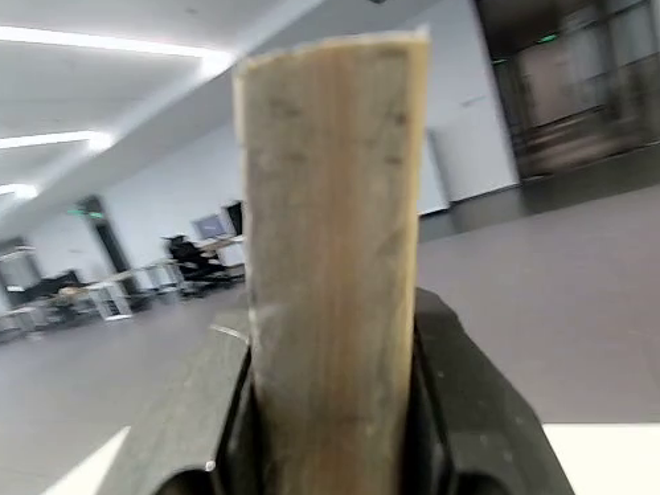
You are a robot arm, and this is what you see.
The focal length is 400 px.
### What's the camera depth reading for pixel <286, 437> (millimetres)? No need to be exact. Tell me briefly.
The camera sees pixel <286, 437> at a depth of 62 mm.

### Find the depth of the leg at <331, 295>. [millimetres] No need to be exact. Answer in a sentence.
The estimated depth of the leg at <331, 295> from the camera is 59 mm.

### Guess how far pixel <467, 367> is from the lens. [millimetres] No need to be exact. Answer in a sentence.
As far as I can tell, pixel <467, 367> is 61 mm from the camera.

